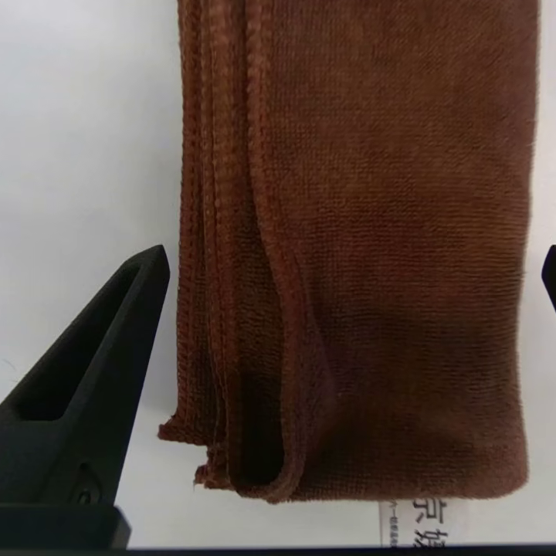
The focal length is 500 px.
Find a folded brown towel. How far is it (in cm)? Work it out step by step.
Pixel: (364, 254)
Opposite edges: (180, 246), (524, 254)
Size in the image = sqrt((524 - 180)**2 + (254 - 246)**2) = 344 px
True size ~ 9.0 cm
Depth = focal length * true size / size in the image = 500 * 9.0 / 344 = 13.1 cm
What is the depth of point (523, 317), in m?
0.185
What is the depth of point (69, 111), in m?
0.165
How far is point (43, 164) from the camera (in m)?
0.168
